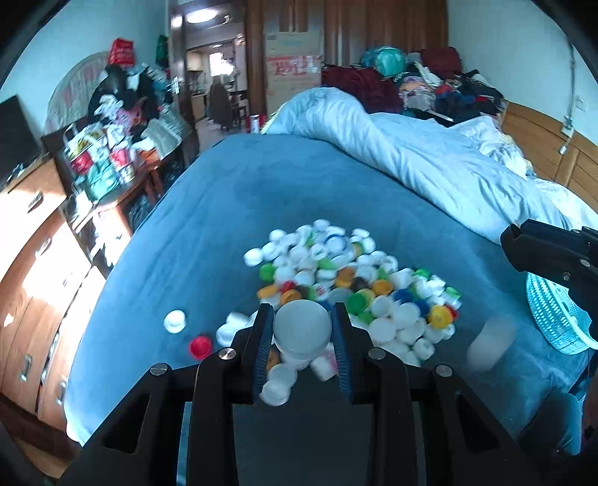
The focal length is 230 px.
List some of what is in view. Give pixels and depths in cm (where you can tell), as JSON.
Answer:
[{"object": "rumpled duvet", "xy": [430, 161], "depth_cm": 65.5}, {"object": "red cap", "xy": [200, 346], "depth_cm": 26.5}, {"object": "lone white cap", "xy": [175, 320], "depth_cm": 29.2}, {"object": "teal mesh basket", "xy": [553, 318]}, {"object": "blue bedspread", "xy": [232, 209], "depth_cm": 52.7}, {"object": "pale white cap", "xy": [303, 331], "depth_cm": 10.9}]

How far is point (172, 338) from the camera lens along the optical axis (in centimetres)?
27.8

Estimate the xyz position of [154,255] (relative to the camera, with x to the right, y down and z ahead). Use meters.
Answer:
(-0.300, 0.006, 0.406)

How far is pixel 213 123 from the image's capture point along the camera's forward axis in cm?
338.6

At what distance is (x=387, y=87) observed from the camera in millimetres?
1264

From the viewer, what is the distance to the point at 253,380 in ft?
0.219

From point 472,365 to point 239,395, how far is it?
0.345 metres

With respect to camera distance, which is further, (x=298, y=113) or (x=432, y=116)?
(x=432, y=116)

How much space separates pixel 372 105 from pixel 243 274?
1.498 m

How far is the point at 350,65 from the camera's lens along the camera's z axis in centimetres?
146.7

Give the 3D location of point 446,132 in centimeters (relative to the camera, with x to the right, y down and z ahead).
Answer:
(83.5, -68.5, 96.9)

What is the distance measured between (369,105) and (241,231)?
1394 millimetres

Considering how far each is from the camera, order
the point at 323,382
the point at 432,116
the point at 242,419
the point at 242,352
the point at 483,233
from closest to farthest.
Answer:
the point at 242,352
the point at 242,419
the point at 323,382
the point at 483,233
the point at 432,116

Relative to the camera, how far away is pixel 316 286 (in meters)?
0.349

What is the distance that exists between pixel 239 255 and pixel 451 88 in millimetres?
1930

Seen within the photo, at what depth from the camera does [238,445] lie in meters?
0.177

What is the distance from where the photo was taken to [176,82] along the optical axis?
1365 millimetres

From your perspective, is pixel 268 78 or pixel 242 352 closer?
pixel 242 352
